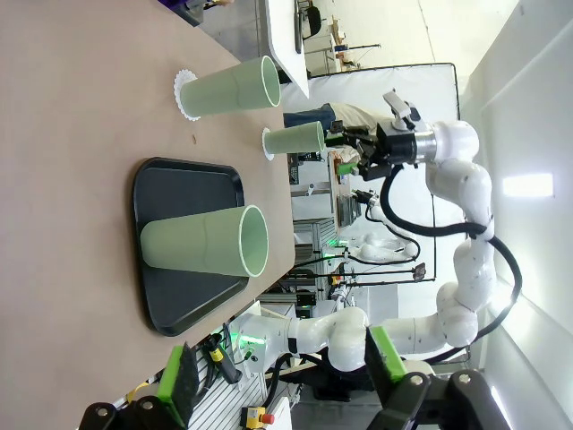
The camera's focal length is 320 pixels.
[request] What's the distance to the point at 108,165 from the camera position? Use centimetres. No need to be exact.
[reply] I'd estimate 36 cm.
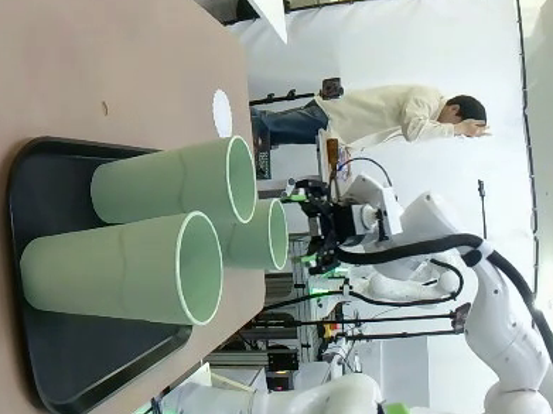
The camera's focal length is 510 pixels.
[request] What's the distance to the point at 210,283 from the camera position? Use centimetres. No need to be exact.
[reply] I'd estimate 41 cm.
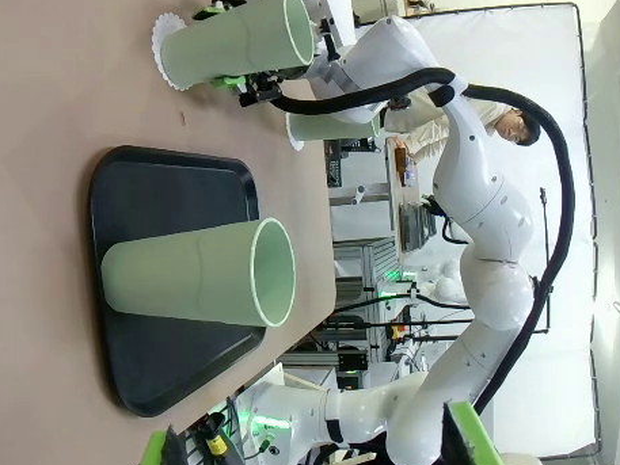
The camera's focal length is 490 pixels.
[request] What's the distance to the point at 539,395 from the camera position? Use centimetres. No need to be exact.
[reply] I'd estimate 357 cm.
